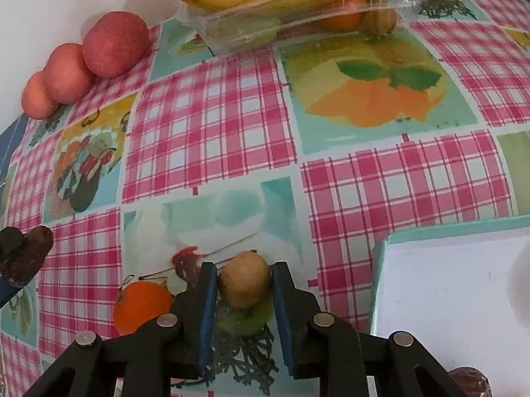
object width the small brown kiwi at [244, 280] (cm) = 2.7
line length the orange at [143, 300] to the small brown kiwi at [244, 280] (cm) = 5.4
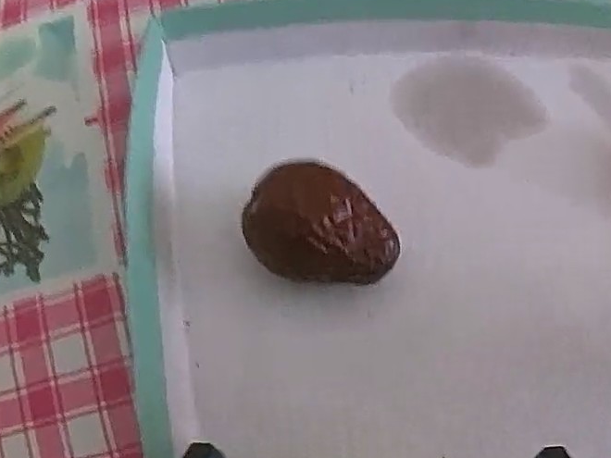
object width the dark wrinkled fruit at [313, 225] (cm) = 4.4
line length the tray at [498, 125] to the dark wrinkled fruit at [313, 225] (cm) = 9.4
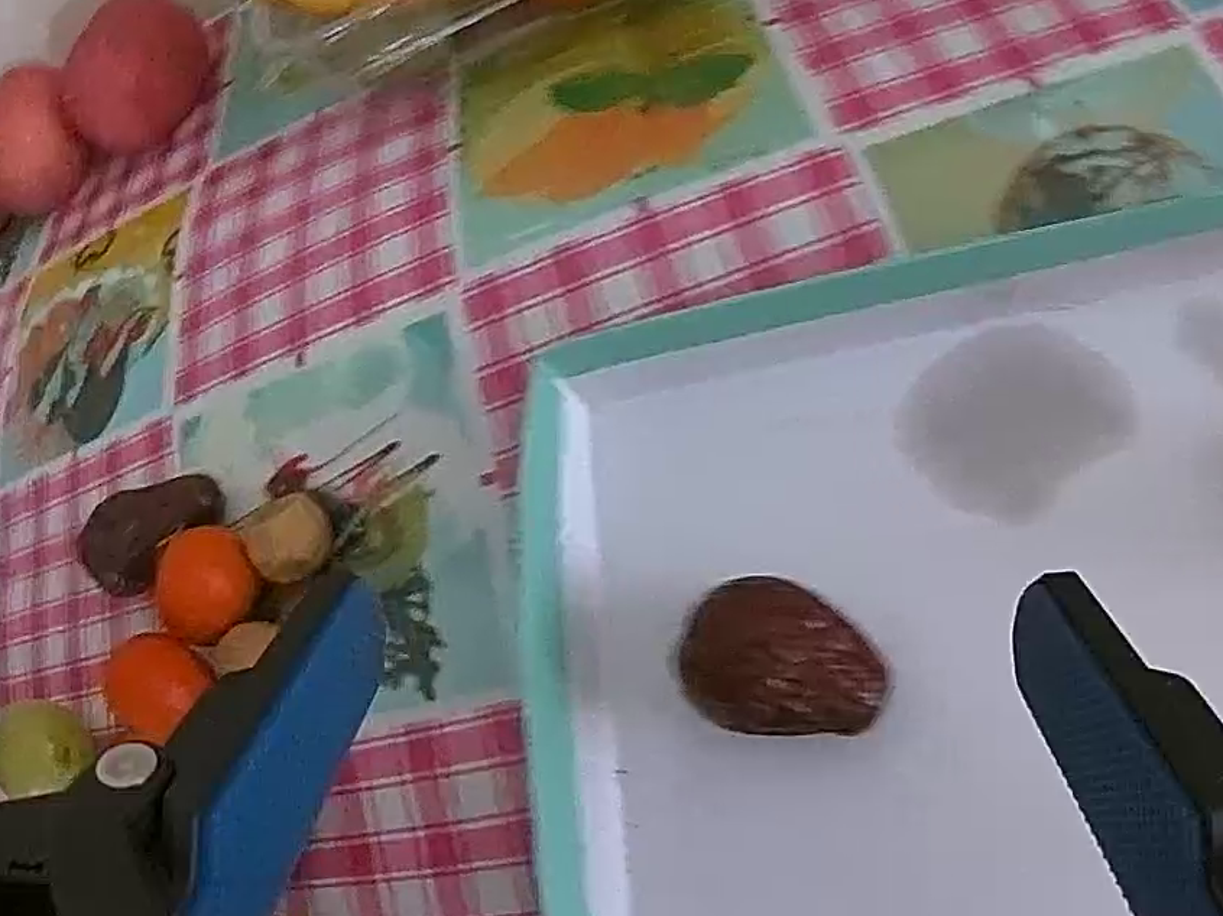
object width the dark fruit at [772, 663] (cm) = 4.3
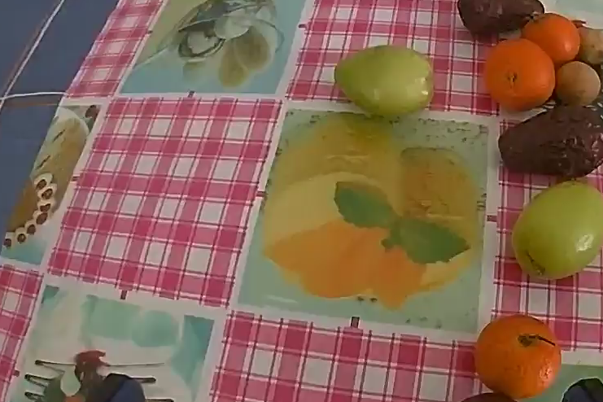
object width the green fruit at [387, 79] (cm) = 4.7
